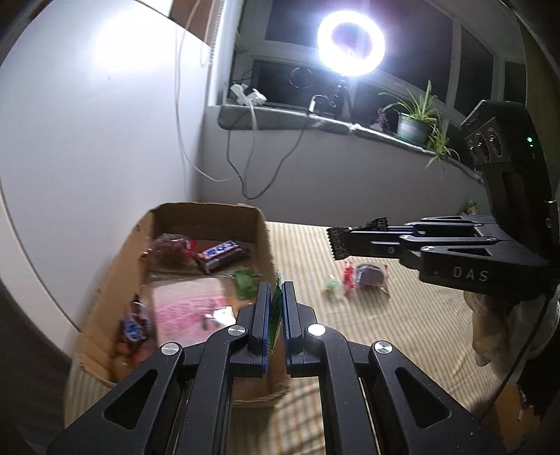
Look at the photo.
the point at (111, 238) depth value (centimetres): 25
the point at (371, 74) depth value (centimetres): 106
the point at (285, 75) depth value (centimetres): 114
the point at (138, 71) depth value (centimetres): 20
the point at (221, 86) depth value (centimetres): 66
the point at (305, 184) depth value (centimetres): 72
